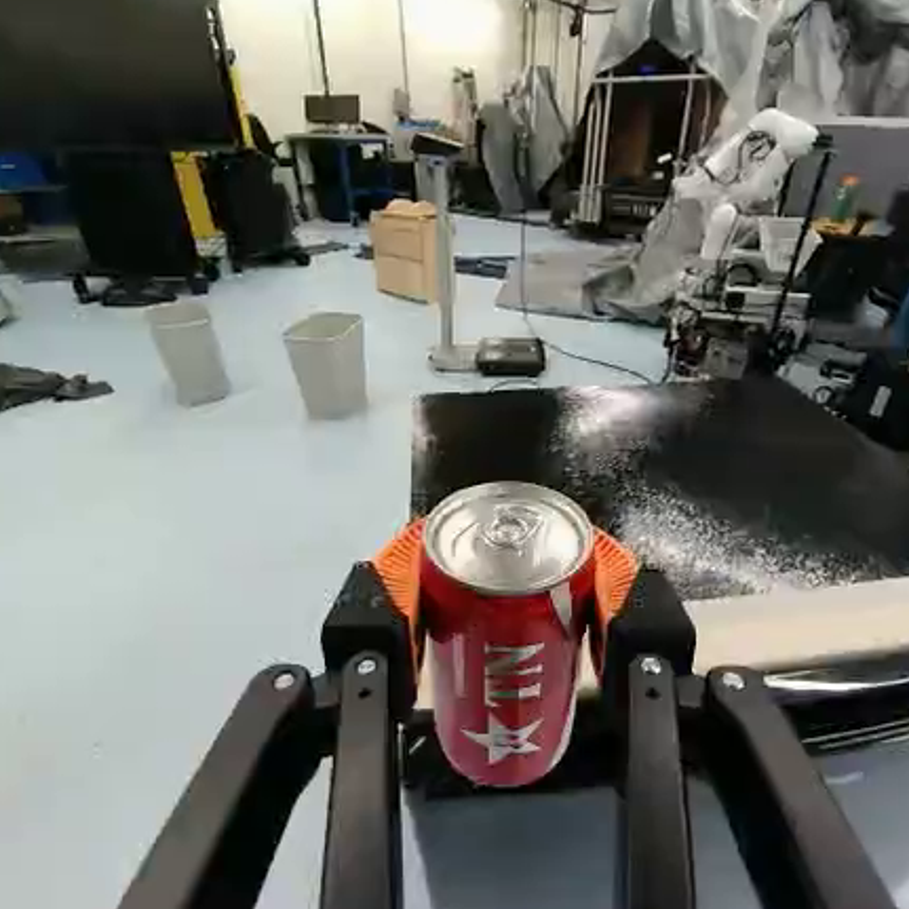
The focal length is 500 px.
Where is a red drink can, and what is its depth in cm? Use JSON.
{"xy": [496, 675], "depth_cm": 16.9}
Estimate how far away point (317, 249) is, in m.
5.152
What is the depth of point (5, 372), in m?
2.215
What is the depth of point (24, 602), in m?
1.274
